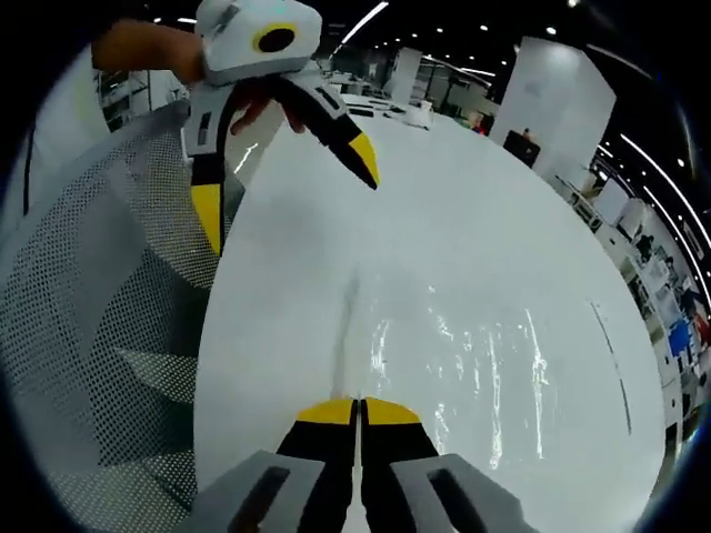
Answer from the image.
Question: From this vantage point, how far off is the spot at (438, 117) in m?
Answer: around 1.090 meters

Question: Tell me if the spot at (402, 151) is farther away than the spot at (334, 208). Return a boolean.
Answer: true

Question: Is it the case that the spot at (477, 195) is closer to the camera than the spot at (424, 110)? Return a boolean.
Answer: true

Question: Camera distance of the spot at (532, 313) in m?
Answer: around 0.224 meters

